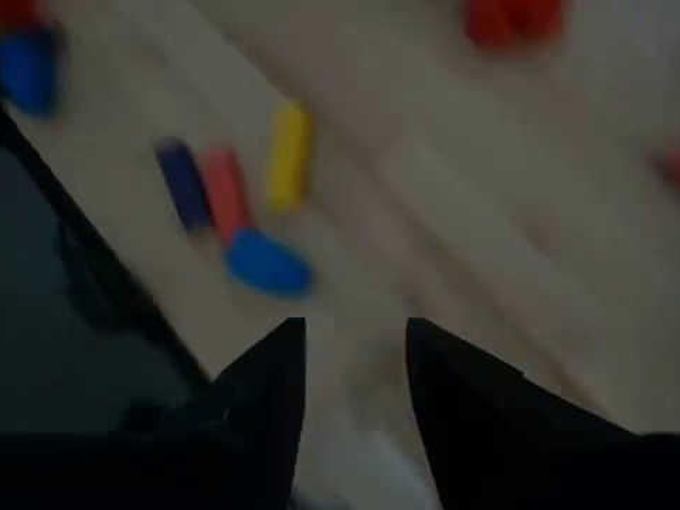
How far is point (496, 210) from where the picture was taken?
About 32.3 centimeters
does point (352, 449) sit further than 50 centimeters away from the lens
No
Check: point (166, 366) nearer than 50 centimeters to camera?
Yes
